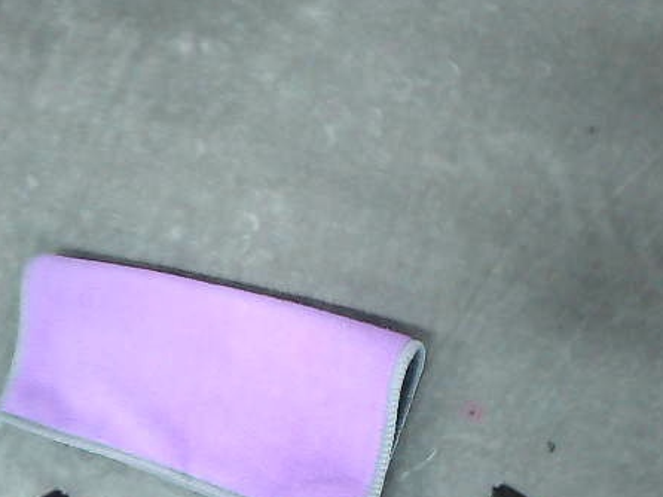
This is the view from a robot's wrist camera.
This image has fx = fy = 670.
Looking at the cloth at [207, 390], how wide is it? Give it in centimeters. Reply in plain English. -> The width of the cloth at [207, 390] is 11.4 cm.
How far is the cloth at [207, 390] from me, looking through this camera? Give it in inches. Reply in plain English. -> From the viewpoint of this photo, the cloth at [207, 390] is 14.7 in away.
